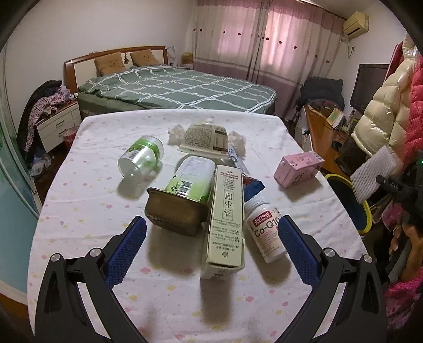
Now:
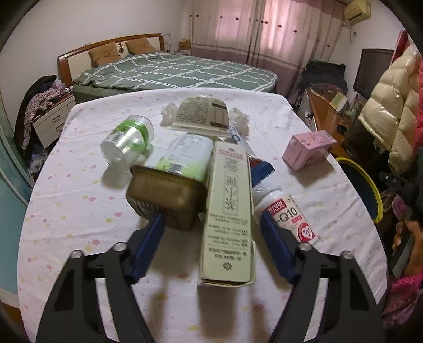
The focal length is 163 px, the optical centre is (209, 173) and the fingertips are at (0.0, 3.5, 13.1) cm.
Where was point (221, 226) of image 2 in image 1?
[221, 227]
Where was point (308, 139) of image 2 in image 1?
[296, 160]
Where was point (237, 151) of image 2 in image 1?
[234, 173]
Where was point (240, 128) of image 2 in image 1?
[238, 150]
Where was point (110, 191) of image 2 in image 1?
[126, 201]
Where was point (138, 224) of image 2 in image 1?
[151, 229]
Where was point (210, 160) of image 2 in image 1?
[212, 179]
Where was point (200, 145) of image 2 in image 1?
[204, 166]
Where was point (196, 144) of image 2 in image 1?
[201, 165]
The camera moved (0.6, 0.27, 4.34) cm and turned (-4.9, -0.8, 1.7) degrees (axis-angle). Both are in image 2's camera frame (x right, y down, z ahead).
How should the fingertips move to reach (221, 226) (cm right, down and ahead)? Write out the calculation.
In image 1: (221, 227)
Lens distortion: small
With the camera's turn undone = (221, 227) rotated by (4.9, 0.8, -1.7) degrees = (224, 212)
Shift in y = 212 - 226 = -14 px
Pixels from centre = 212 - 173 = 39 px
Depth = (focal length · move down - pixels from centre · move ahead) / shift = (163 · 0.27 - 39 · 4.34) / (-14) = (44.01 - 169.26) / (-14) = -125.25 / (-14) = 8.9 cm
Right of the camera = (x - centre x) · depth / focal length = (221 - 209) · 8.9 / 163 = 0.7 cm
Down from the camera = (y - centre y) · depth / focal length = (226 - 173) · 8.9 / 163 = 2.9 cm
Offset = (right, down, depth) - fingertips = (0.7, 2.9, 8.9) - (0.0, 3.5, 13.1) = (0.7, -0.6, -4.2) cm
Would closing now pinch that exact spot? maybe
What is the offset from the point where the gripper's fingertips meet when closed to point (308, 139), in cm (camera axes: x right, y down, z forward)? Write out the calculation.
In image 1: (296, 160)
Lens distortion: too large to triangulate
Estimated depth ≈ 22.2 cm
Right of the camera ≈ 15.7 cm
Down from the camera ≈ -5.5 cm
Offset = (right, down, depth) - fingertips = (15.7, -5.5, 22.2) - (0.0, 3.5, 13.1) = (15.7, -9.0, 9.1) cm
Would closing now pinch that exact spot? no
